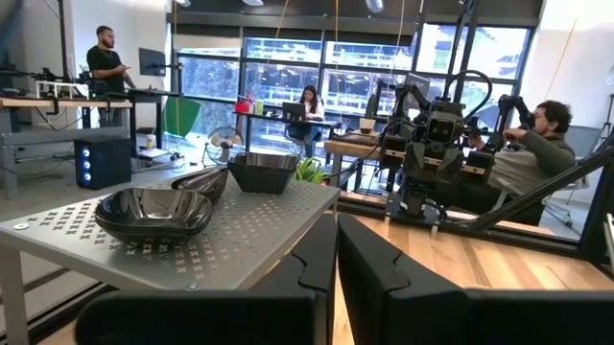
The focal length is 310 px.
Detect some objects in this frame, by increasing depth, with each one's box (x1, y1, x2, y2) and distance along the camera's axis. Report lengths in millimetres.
- black plastic bowl: [95, 188, 212, 242]; 248 mm
- black plastic bowl: [172, 168, 228, 204]; 345 mm
- black plastic bowl: [227, 152, 298, 195]; 390 mm
- green plant: [295, 158, 324, 184]; 546 mm
- black computer tower: [74, 137, 131, 190]; 2886 mm
- black monitor: [139, 48, 167, 77]; 3732 mm
- black monitor: [282, 103, 306, 122]; 3903 mm
- green panel: [163, 97, 201, 137]; 4536 mm

